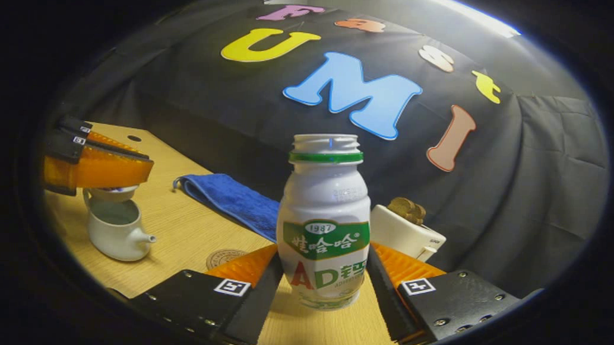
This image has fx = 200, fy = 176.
Comparing the point at column 357, row 264 and the point at column 355, row 63, the more distant object is the point at column 355, row 63.
Relative to the camera, the point at column 249, row 82 is deeper than the point at column 326, row 173 by 505 mm.
Straight-line distance, the point at column 355, row 63 to the point at column 443, row 104: 363 mm.
The camera sees the point at column 342, row 252 at a depth of 99 mm.
The z-distance from the camera to the point at column 415, row 105 is 570 mm.
The distance between the lens and the point at column 443, row 104 is 559 mm.
